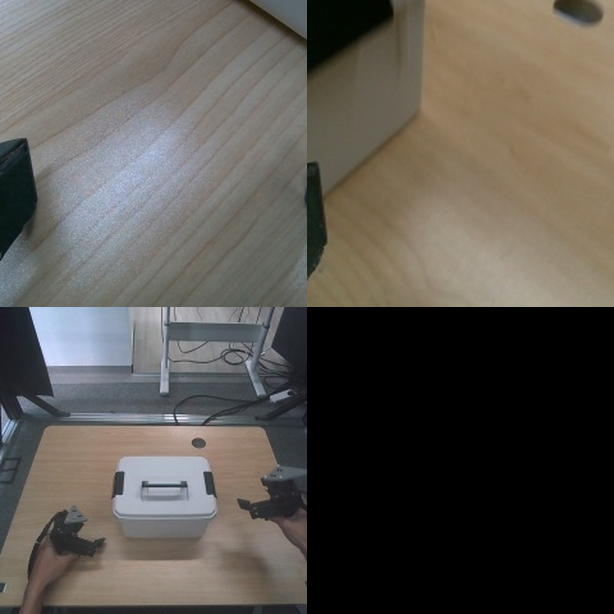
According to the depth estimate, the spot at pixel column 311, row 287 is 20 centimetres from the camera.
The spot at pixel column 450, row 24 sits 33 centimetres from the camera.
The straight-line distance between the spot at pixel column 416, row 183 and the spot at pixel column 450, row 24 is 16 centimetres.
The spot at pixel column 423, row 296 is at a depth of 20 centimetres.
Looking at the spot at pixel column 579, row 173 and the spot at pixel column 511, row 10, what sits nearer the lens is the spot at pixel column 579, row 173.
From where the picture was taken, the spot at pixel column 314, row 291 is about 20 centimetres away.
